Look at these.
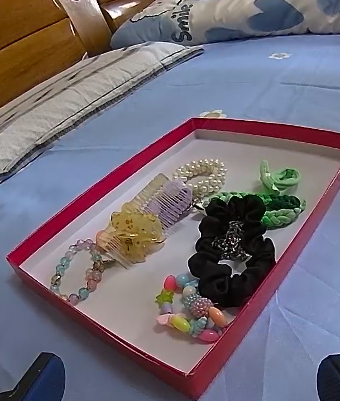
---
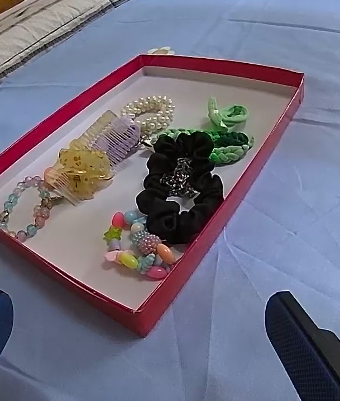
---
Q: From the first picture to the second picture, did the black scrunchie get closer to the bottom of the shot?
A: No.
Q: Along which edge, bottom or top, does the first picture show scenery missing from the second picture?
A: Top.
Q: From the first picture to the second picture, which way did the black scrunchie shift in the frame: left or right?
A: Left.
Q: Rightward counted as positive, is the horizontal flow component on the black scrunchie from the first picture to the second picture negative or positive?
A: Negative.
